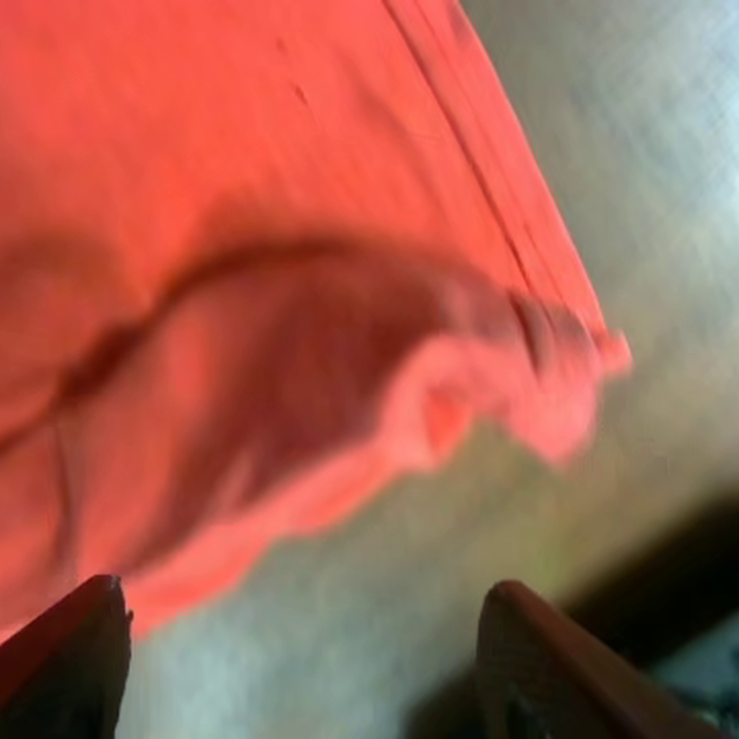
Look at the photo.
- To point the jaws dead-on at the red cloth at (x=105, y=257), how much should they move horizontally and vertically in the end effector's frame? Report lengths in mm. Tell me briefly.
- Roughly 57 mm left and 20 mm up.
